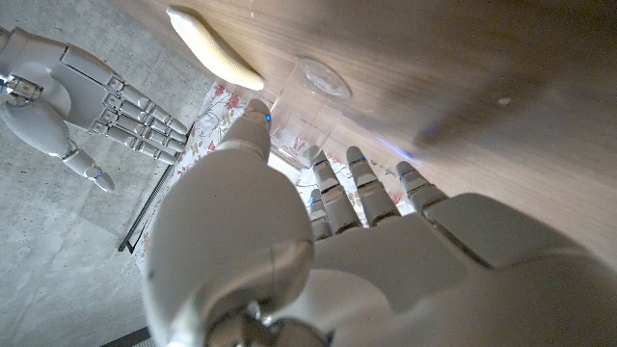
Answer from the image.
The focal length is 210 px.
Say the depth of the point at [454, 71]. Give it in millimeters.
77 millimeters
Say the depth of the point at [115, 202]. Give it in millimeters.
921 millimeters
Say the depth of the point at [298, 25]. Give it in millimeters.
113 millimeters
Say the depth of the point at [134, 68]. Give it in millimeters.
755 millimeters
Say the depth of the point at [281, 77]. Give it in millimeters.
220 millimeters
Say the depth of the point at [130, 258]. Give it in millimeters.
1117 millimeters
